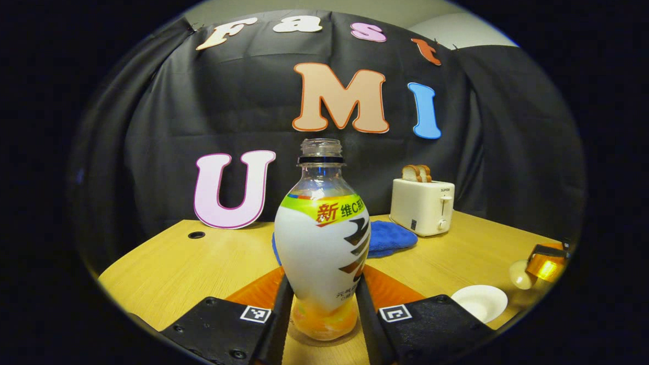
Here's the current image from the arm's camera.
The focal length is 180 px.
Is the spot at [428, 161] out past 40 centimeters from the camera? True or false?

true

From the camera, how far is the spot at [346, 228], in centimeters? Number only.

8.1

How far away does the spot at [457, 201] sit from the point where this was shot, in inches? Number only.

27.9

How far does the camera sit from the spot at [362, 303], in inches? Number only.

3.1

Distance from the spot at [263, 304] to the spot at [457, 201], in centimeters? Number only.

95.9

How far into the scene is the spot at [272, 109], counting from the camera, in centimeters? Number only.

53.2

